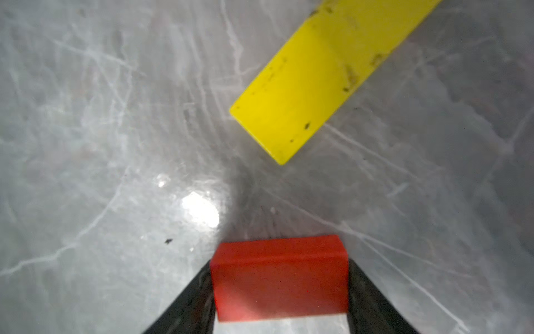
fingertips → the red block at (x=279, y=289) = 1.5cm.
